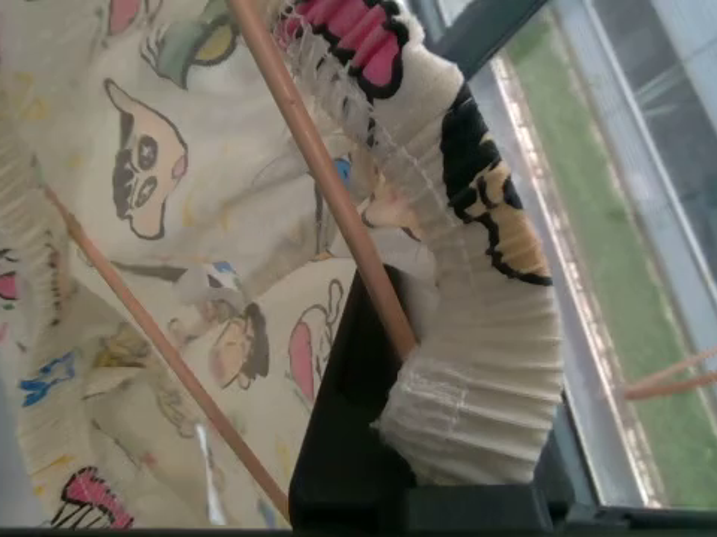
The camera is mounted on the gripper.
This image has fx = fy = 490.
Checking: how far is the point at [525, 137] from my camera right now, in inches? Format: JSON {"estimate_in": 56.6}
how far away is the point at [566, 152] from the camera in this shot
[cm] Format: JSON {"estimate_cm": 132.4}
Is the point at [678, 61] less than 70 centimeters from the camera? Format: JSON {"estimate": false}
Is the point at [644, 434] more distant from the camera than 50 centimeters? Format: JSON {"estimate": true}
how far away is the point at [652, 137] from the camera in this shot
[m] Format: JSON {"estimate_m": 1.141}
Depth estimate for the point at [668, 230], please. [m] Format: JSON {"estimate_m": 1.114}
